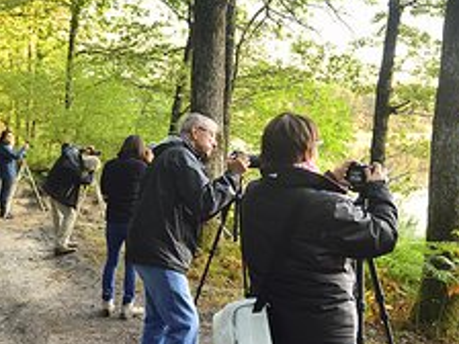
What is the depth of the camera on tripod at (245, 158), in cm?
338.7
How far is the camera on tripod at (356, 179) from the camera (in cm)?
263.7
